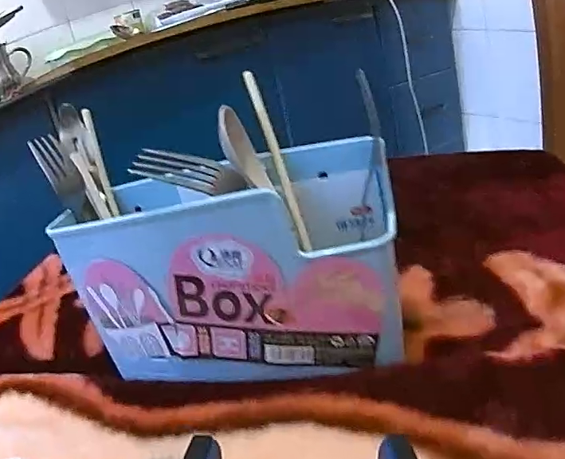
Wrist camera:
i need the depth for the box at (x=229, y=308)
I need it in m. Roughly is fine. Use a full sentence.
The box at (x=229, y=308) has a depth from the camera of 0.25 metres.
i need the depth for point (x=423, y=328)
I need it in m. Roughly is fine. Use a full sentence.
Point (x=423, y=328) has a depth from the camera of 0.29 metres.
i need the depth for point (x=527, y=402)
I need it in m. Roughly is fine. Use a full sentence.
Point (x=527, y=402) has a depth from the camera of 0.20 metres.
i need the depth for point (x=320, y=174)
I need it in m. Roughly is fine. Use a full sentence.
Point (x=320, y=174) has a depth from the camera of 0.28 metres.
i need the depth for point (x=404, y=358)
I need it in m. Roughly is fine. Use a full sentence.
Point (x=404, y=358) has a depth from the camera of 0.27 metres.
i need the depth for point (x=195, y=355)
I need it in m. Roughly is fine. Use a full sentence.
Point (x=195, y=355) has a depth from the camera of 0.27 metres.
